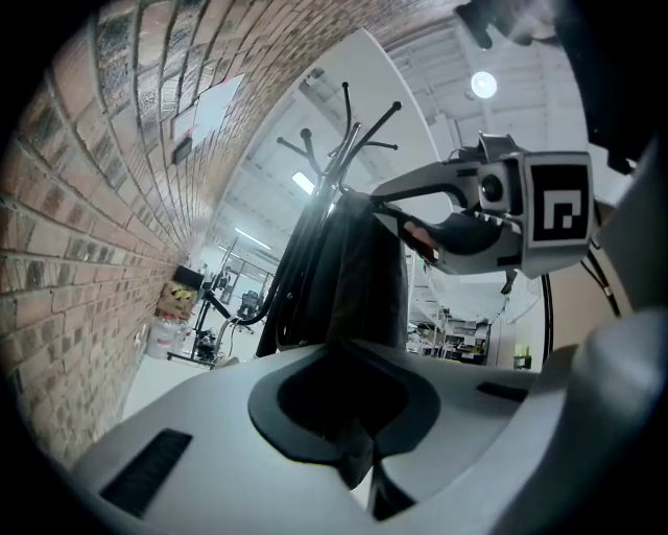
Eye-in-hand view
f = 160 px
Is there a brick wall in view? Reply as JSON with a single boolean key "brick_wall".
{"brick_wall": true}
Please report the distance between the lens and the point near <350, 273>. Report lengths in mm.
The point near <350, 273> sits about 158mm away.
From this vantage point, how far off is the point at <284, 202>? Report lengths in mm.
Depth: 2910mm.
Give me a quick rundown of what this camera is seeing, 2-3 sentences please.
It's a fisheye view of an indoor workspace with a curved-looking brick wall on the left and bright ceiling lights. A black rack with branching arms stands in the middle with dark material hanging on it, and a grey gripper device with a black-and-white square marker is on the right. Pale grey gripper parts fill the bottom of the frame, and assorted equipment is visible in the background.
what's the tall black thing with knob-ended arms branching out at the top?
It looks like a coat rack.
